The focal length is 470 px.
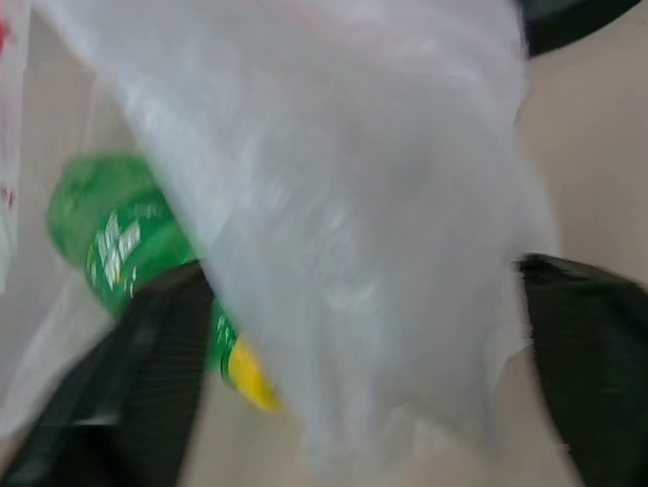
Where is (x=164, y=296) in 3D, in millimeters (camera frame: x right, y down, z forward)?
(-25, 8, 74)

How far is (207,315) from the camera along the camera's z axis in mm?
89

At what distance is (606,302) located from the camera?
72mm

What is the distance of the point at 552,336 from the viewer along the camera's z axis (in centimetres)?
8.6

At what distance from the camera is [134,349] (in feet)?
0.212

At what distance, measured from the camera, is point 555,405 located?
3.31 inches

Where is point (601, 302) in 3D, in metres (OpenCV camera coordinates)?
(0.043, 0.009, 0.072)

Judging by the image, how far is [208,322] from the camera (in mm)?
89

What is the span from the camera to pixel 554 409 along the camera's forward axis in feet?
0.275

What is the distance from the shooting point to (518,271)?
0.331 feet

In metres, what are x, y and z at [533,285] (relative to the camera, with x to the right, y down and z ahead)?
(0.042, 0.008, 0.094)

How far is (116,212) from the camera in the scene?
14.0 cm
